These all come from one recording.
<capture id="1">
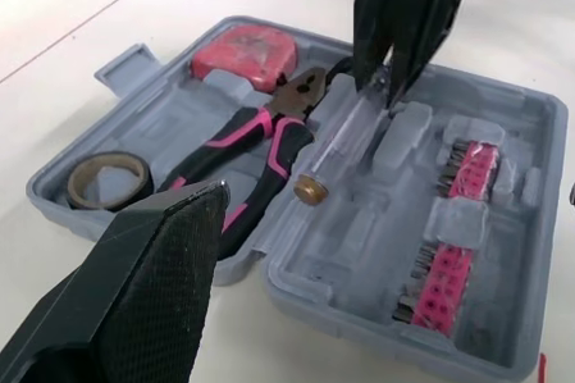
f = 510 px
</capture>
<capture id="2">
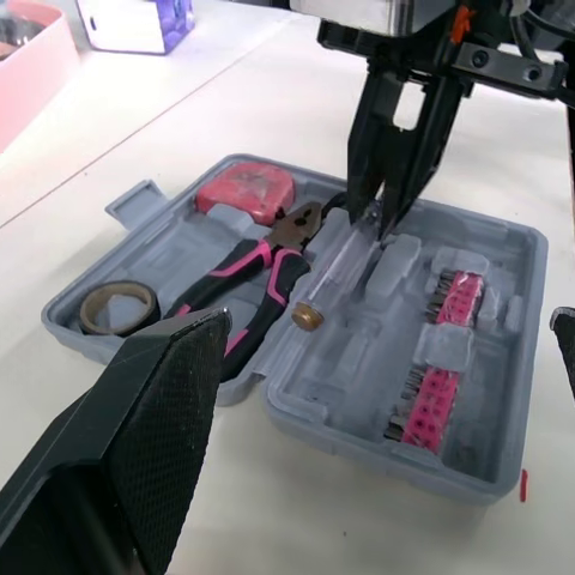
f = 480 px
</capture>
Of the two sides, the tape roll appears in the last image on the left.
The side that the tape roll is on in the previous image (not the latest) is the left.
